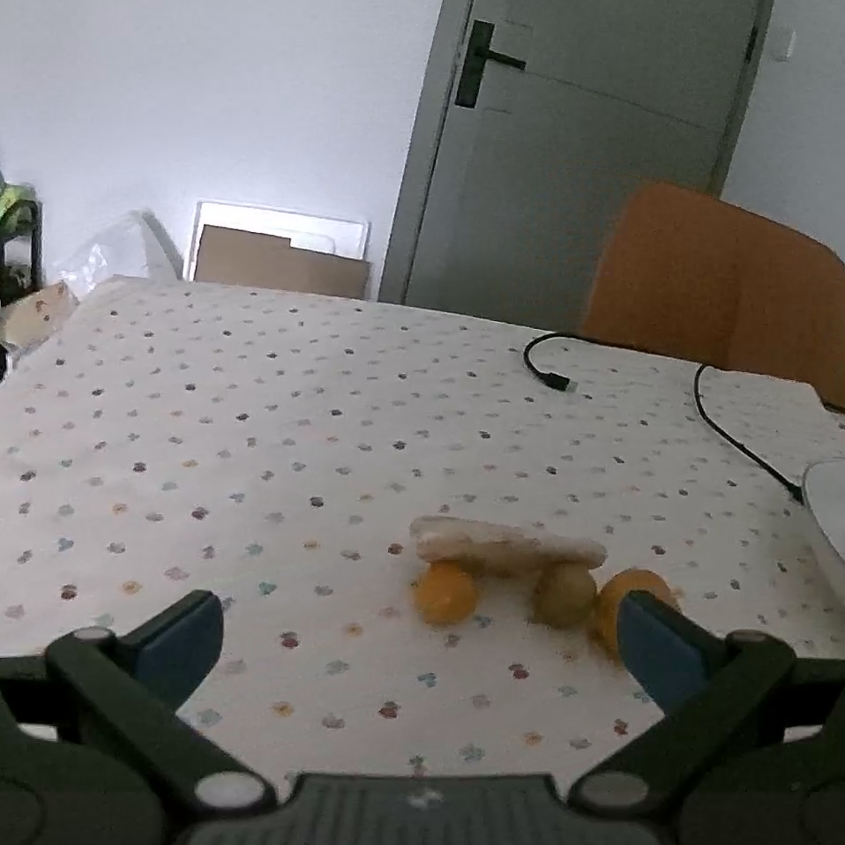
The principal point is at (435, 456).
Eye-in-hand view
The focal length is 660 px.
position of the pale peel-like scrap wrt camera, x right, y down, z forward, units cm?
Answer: (2.4, 4.1, 25.5)
